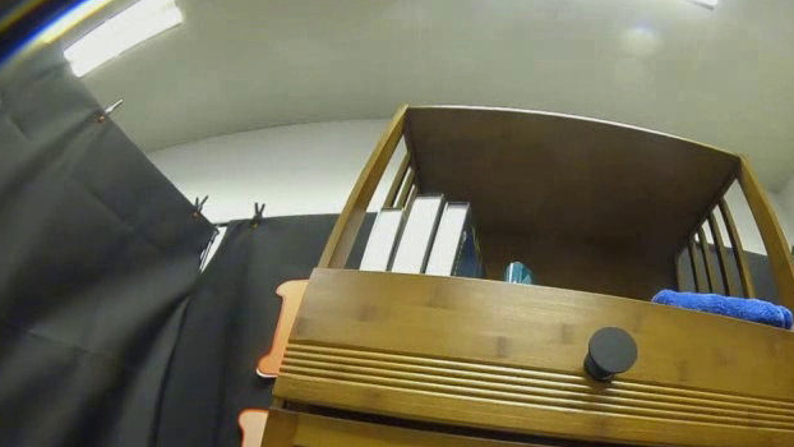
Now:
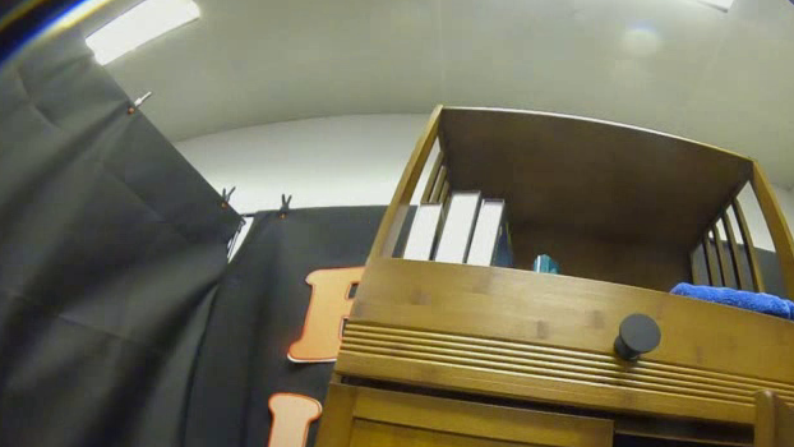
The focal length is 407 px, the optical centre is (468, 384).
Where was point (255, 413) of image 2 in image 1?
[226, 429]
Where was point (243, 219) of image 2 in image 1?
[216, 228]
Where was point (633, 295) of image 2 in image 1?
[608, 306]
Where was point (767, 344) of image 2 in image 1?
[759, 356]
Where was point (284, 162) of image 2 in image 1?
[264, 170]
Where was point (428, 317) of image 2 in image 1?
[376, 335]
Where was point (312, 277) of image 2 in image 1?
[282, 288]
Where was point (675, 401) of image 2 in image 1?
[654, 426]
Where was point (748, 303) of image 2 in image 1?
[738, 311]
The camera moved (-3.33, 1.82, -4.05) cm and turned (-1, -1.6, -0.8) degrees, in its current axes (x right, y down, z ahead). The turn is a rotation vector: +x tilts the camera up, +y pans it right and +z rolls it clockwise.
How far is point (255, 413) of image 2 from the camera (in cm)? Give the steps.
Same point in image 1: (226, 429)
Lens distortion: too large to triangulate
Estimated depth ≈ 95.8 cm
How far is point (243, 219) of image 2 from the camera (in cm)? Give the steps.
Same point in image 1: (216, 228)
Lens distortion: too large to triangulate
Estimated depth ≈ 115.3 cm
